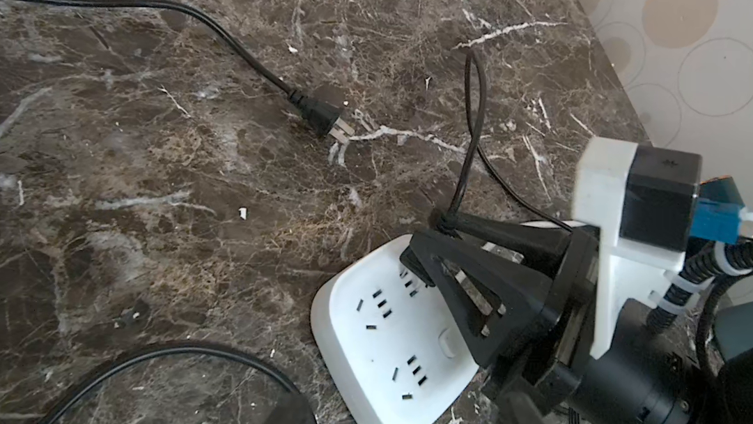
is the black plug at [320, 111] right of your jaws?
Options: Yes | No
No

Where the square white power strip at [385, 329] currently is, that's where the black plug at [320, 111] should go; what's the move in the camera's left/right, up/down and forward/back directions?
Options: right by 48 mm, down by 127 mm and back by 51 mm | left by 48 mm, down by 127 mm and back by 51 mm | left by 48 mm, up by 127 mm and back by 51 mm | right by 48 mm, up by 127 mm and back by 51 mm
right by 48 mm, down by 127 mm and back by 51 mm

